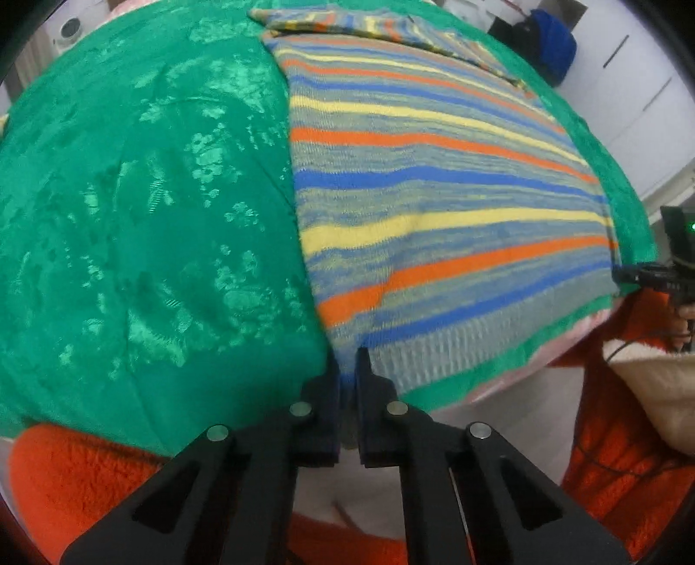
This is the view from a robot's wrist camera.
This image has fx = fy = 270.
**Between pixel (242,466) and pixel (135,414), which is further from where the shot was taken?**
My answer is pixel (135,414).

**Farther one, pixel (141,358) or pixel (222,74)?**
Pixel (222,74), I'd say.

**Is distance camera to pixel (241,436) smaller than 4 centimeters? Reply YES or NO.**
NO.

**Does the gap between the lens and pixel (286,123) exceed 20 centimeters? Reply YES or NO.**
NO.

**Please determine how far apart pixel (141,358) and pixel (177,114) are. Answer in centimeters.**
They're about 14.6 centimeters apart.

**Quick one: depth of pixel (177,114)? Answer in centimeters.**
Close to 12.1 centimeters.

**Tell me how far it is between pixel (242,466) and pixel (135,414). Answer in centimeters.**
My estimate is 7.3 centimeters.

